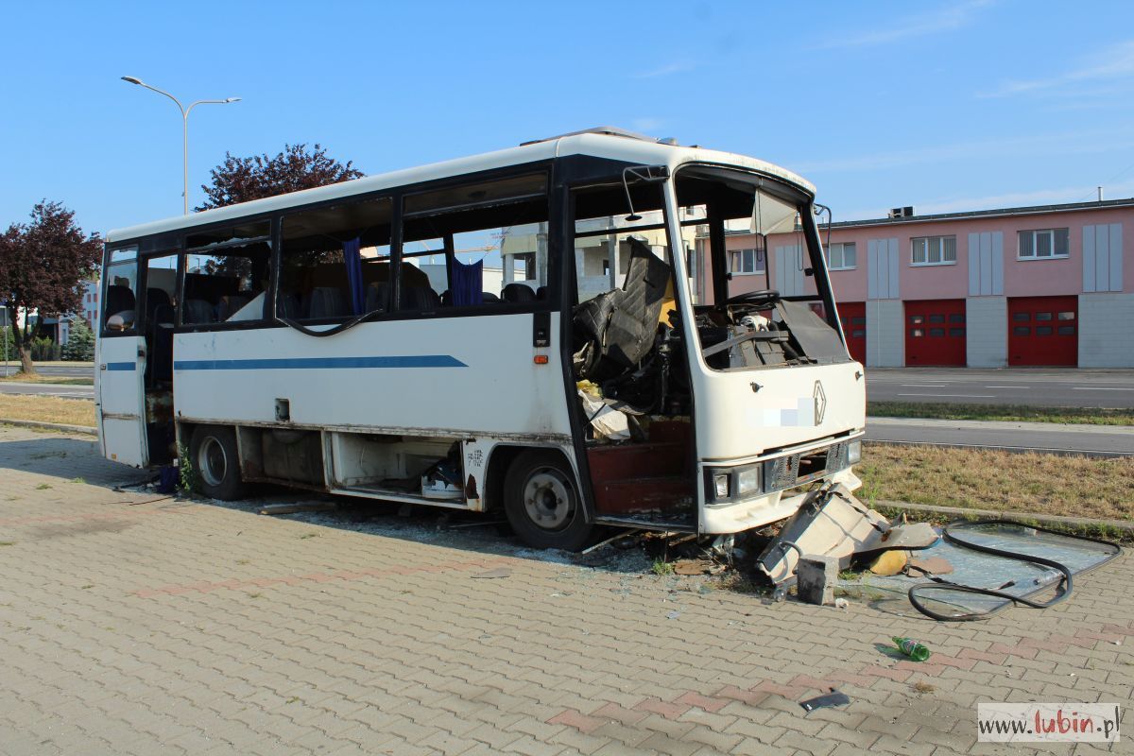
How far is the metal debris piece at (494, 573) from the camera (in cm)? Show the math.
Edge pixels: (474, 574), (511, 572)
True size ≈ 27.7 cm
Size in pixels = √((511 − 474)² + (574 − 572)²) = 37 px
Focal length ≈ 910 px
Distance = focal length × true size ÷ size in pixels = 910 × 27.7 ÷ 37 = 681.3 cm
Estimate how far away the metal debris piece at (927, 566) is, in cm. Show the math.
Edge pixels: (907, 565), (951, 565)
True size ≈ 30.9 cm
Size in pixels = 951 − 907 = 44 px
Distance = focal length × true size ÷ size in pixels = 910 × 30.9 ÷ 44 = 639.1 cm
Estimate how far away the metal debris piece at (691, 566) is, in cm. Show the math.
Edge pixels: (673, 565), (713, 565)
True size ≈ 28.5 cm
Size in pixels = 713 − 673 = 40 px
Distance = focal length × true size ÷ size in pixels = 910 × 28.5 ÷ 40 = 648.4 cm
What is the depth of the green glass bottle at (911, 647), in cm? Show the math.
Edge pixels: (892, 639), (930, 654)
True size ≈ 21.6 cm
Size in pixels = √((930 − 892)² + (654 − 639)²) = 41 px
Distance = focal length × true size ÷ size in pixels = 910 × 21.6 ÷ 41 = 479.4 cm
